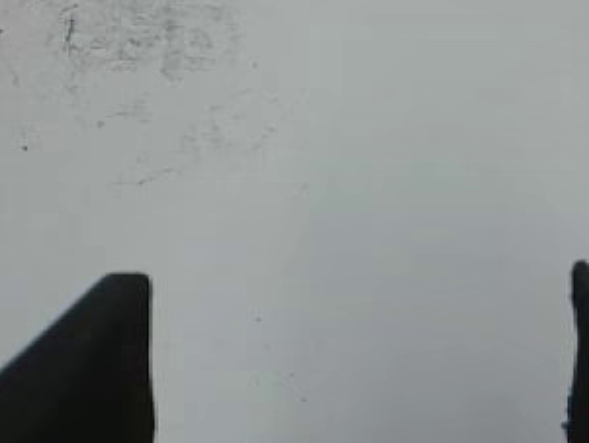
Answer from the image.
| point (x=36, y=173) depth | 37.0 centimetres |
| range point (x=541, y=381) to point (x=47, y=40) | 23.7 centimetres |
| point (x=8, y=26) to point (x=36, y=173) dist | 7.3 centimetres |
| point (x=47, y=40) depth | 40.0 centimetres |
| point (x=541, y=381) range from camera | 33.2 centimetres |
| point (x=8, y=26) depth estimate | 40.3 centimetres |
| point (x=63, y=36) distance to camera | 40.1 centimetres |
